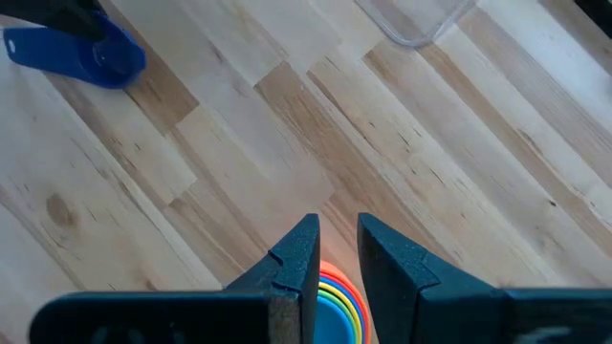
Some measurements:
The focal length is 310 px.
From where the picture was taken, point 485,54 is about 28.1 centimetres away.
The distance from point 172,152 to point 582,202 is 36.6 centimetres.
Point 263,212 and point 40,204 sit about 19.5 centimetres from each other.
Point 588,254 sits 27.0 centimetres from the camera.
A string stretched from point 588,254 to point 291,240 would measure 31.7 centimetres.
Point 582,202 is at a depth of 27.3 centimetres.
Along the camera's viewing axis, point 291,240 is 8.1 centimetres out.
